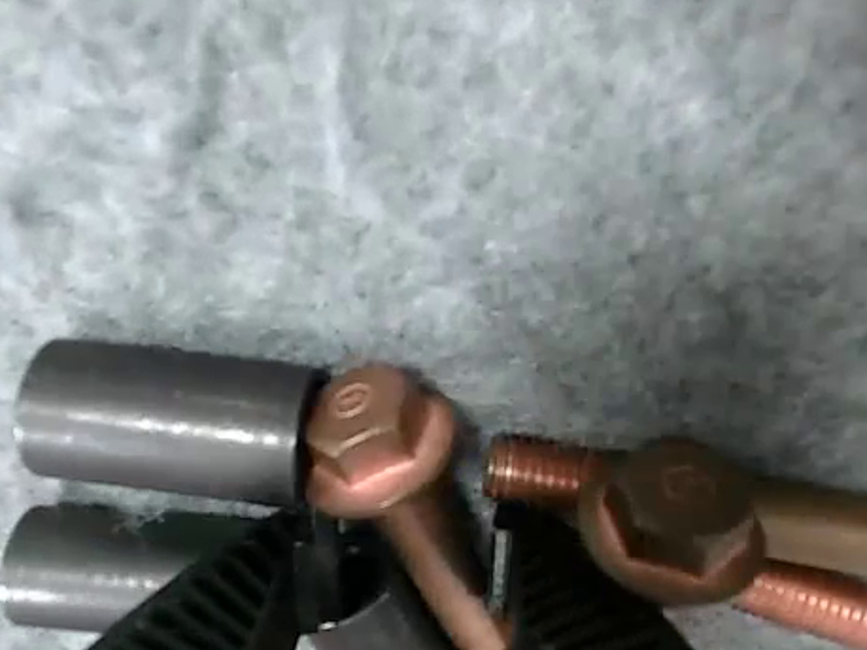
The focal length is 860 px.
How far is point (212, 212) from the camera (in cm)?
10.3
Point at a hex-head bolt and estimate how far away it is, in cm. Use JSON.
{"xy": [669, 528], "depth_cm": 9.2}
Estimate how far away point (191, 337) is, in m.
0.112
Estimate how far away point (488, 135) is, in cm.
9.3
